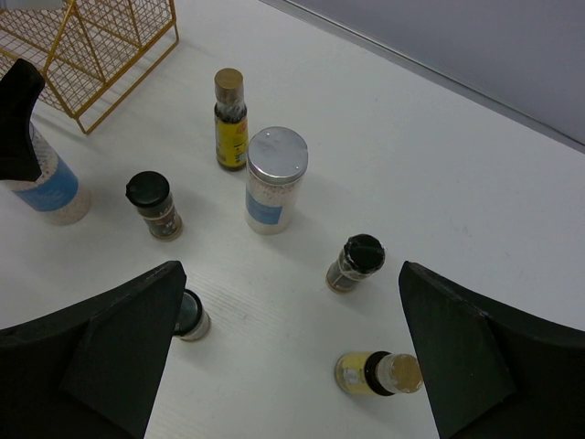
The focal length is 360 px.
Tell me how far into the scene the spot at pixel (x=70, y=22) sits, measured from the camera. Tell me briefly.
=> Estimated at 54.7 cm.
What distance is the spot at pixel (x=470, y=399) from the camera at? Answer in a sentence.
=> It's roughly 8.8 cm from the lens.
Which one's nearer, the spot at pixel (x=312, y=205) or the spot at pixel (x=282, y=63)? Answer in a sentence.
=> That would be the spot at pixel (x=312, y=205).
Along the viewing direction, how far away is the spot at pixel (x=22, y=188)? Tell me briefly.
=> Estimated at 34.6 cm.
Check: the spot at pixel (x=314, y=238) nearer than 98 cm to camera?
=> yes
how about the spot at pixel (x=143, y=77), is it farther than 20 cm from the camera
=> yes
